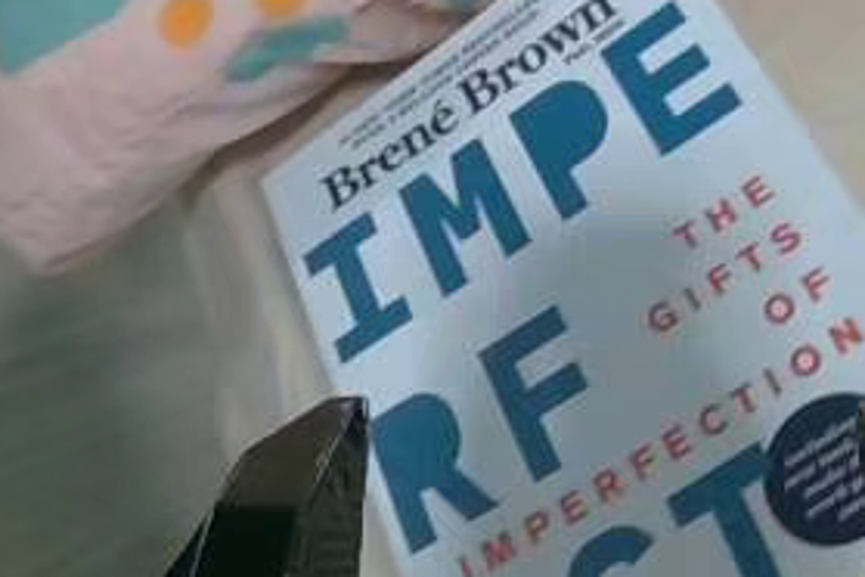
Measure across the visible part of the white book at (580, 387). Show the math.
Physical size ≈ 14.4 cm
Opposite edges: (379, 527), (850, 199)
Size in the image = sqrt((850 - 379)^2 + (527 - 199)^2) = 574 px
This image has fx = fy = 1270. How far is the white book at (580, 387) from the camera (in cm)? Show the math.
Distance from the camera = focal length * physical size / size in the image = 1270 * 14.4 / 574 = 31.9 cm
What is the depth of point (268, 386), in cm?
37.6
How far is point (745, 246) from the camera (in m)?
0.307
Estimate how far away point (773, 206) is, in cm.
30.8
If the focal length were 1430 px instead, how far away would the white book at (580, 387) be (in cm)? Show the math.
Distance from the camera = focal length * physical size / size in the image = 1430 * 14.4 / 574 = 35.9 cm
